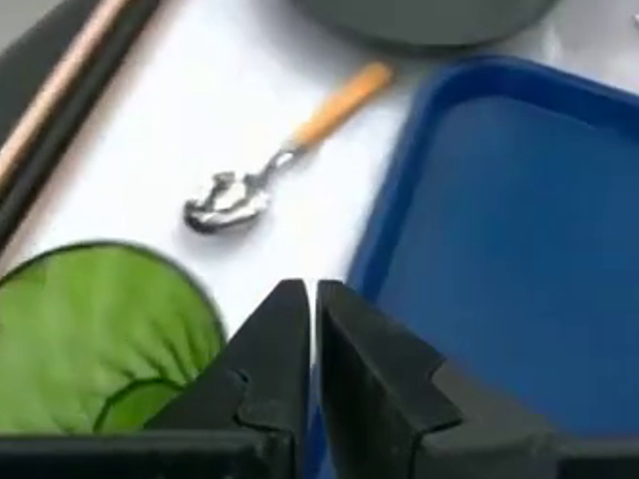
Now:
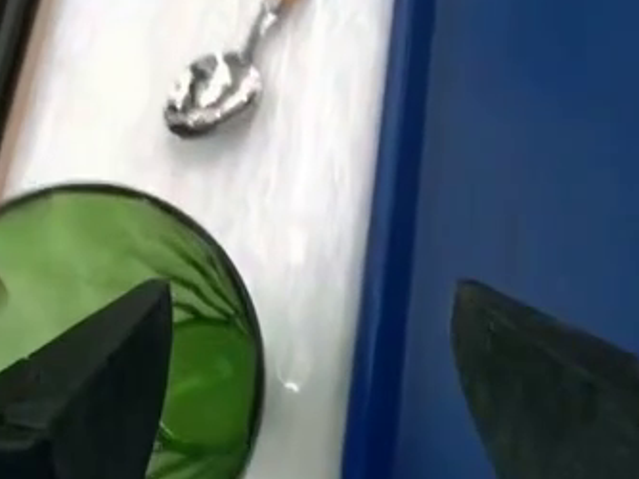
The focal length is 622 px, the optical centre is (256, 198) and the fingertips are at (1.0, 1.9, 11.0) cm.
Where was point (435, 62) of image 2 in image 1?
[408, 225]
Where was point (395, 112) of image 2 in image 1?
[368, 250]
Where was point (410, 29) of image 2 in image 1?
[396, 193]
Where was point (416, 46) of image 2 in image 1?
[395, 209]
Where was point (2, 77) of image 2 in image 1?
[58, 145]
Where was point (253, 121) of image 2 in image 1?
[253, 232]
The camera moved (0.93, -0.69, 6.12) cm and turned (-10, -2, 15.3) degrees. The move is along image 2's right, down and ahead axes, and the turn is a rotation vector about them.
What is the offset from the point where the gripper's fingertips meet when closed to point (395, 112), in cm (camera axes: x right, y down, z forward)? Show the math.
In image 1: (368, 250)
Lens distortion: small
With the camera's turn undone = (368, 250) rotated by (10, 2, -15.3) degrees = (386, 108)
Shift in x = 386 - 395 = -9 px, too small to triangulate
Depth by eye ≈ 28.3 cm
Right of the camera = (x - centre x) · depth / focal length = (395 - 256) · 28.3 / 622 = 6.3 cm
Down from the camera = (y - centre y) · depth / focal length = (112 - 198) · 28.3 / 622 = -3.9 cm
From the fingertips = (right, down, depth) - fingertips = (6.3, -3.9, 28.3) - (1.0, 1.9, 11.0) = (5.3, -5.8, 17.3) cm
Is that point where the fingertips would close? no
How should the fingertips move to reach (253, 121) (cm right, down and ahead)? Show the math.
In image 1: (253, 232)
Lens distortion: small
With the camera's turn undone = (253, 232) rotated by (10, 2, -15.3) degrees = (269, 121)
Shift in x = 269 - 253 = 16 px
Pixels from centre = 269 - 256 = 13 px
Depth = (focal length · move right - pixels from centre · move ahead) / shift = (622 · 0.93 - 13 · 6.12) / 16 = (578.46 - 79.56) / 16 = 498.9 / 16 = 31.2 cm
Right of the camera = (x - centre x) · depth / focal length = (253 - 256) · 31.2 / 622 = -0.2 cm
Down from the camera = (y - centre y) · depth / focal length = (121 - 198) · 31.2 / 622 = -3.9 cm
From the fingertips = (right, down, depth) - fingertips = (-0.2, -3.9, 31.2) - (1.0, 1.9, 11.0) = (-1.2, -5.8, 20.2) cm
Is that point where the fingertips would close? no
